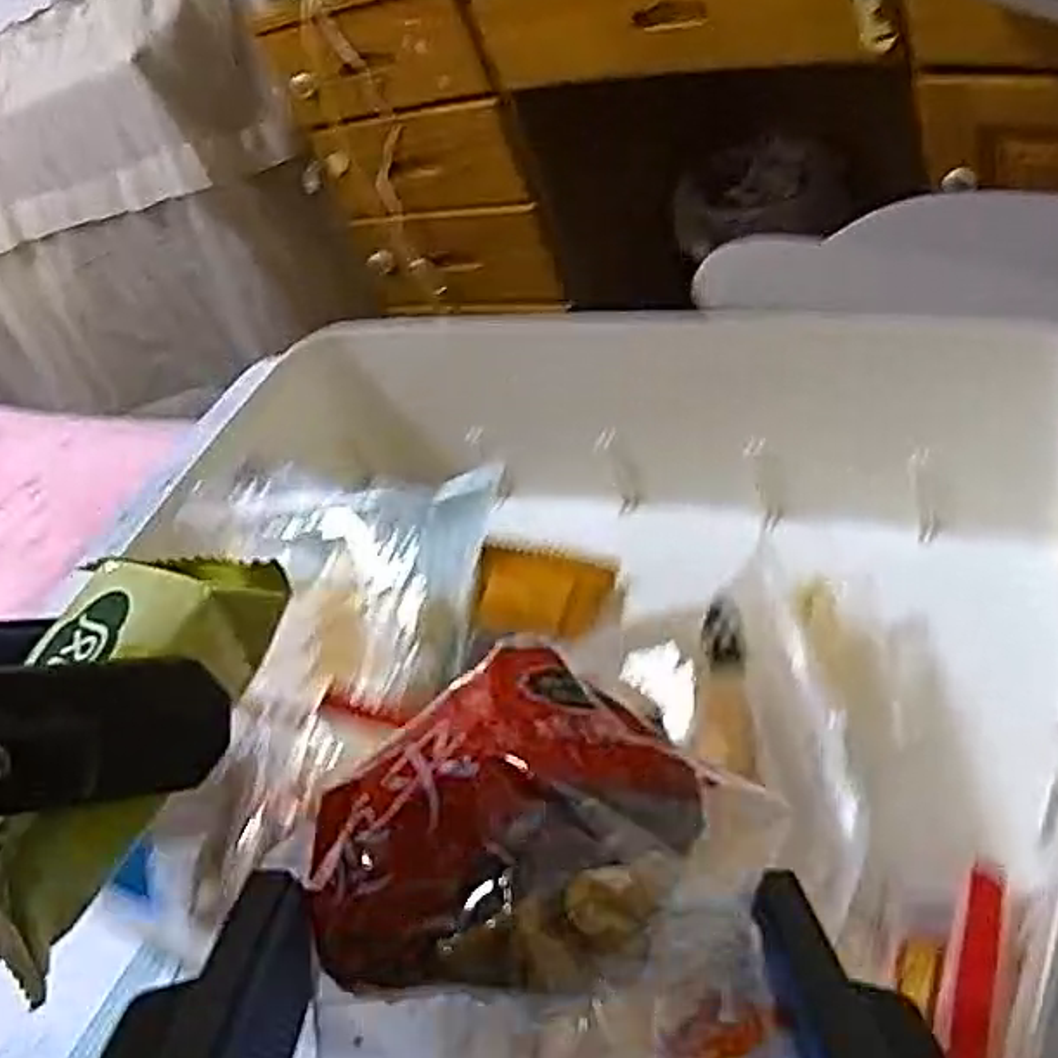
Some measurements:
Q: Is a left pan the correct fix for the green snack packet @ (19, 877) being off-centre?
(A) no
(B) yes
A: (B)
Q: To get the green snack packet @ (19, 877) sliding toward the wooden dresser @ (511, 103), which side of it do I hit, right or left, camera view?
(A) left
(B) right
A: (A)
